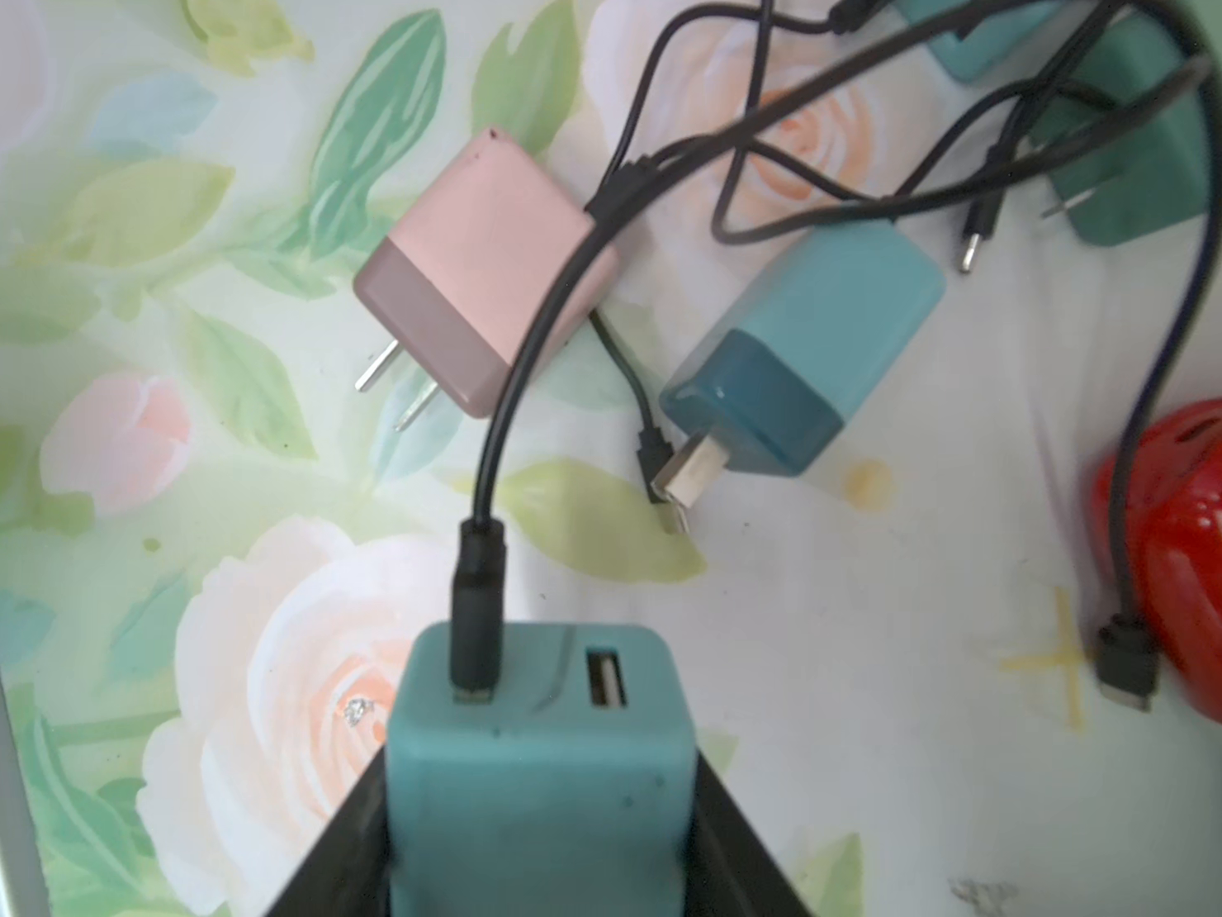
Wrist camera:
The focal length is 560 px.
Measured from the camera, the connector is 12.6 centimetres away.
The span of the connector along its longest direction is 2.2 centimetres.
Comparing the two-tone blue charger at (798, 350) with the teal charger block, the nearer to the camera is the teal charger block.
In camera coordinates, the pink charger at (486, 278) has a depth of 10.9 centimetres.
